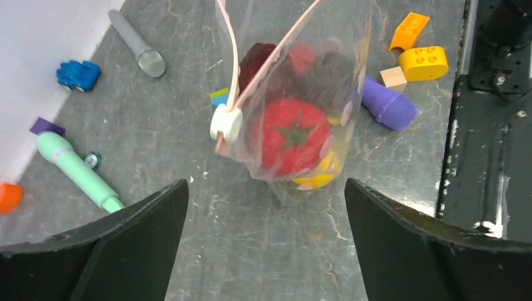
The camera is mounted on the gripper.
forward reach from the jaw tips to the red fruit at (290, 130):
3.3 inches
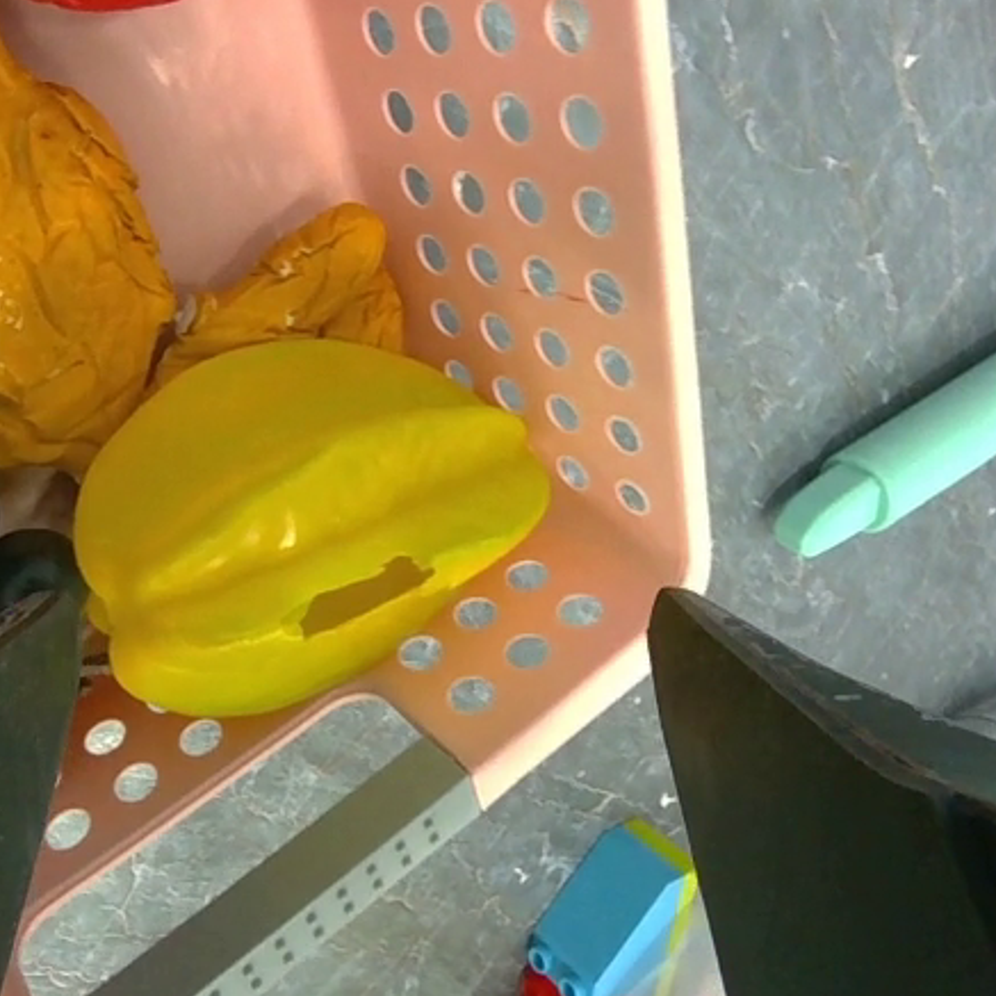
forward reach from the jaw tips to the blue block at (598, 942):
0.7 inches
